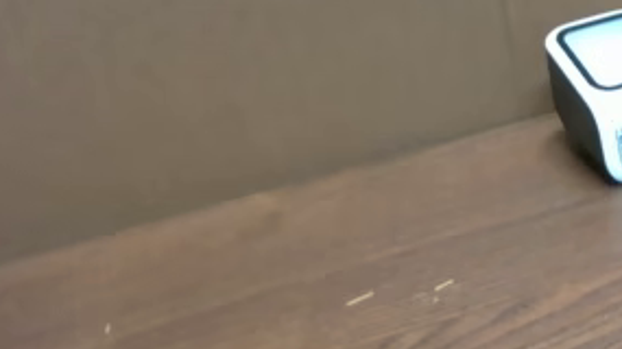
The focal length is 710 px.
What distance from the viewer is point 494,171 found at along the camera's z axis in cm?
55.3

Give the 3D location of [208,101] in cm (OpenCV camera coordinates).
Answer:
(-8.3, -6.1, 64.2)

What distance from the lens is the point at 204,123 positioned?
0.65m

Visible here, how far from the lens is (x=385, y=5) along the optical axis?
0.60 m

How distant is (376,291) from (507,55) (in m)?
0.27

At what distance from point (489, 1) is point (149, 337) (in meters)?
0.38

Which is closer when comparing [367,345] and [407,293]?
[367,345]

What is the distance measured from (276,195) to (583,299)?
1.040 feet

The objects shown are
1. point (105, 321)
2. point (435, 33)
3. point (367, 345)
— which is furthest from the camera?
point (435, 33)

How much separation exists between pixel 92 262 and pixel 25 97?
0.485 ft

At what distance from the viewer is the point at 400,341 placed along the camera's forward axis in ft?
1.31

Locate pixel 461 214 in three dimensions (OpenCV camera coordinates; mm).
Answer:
(110, 29, 508)

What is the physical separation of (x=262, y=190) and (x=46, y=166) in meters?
0.18

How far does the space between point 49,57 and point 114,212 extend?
0.14 m

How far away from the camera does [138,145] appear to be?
661 mm

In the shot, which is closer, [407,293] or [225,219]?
[407,293]

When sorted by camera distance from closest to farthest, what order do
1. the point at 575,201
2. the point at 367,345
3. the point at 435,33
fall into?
the point at 367,345, the point at 575,201, the point at 435,33

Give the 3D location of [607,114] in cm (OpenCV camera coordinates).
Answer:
(20.1, -4.2, 45.6)

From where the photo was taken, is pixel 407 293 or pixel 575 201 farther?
pixel 575 201

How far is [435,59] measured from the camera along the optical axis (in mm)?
618

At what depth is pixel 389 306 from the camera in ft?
1.43

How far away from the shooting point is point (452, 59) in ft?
2.02

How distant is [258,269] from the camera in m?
0.53
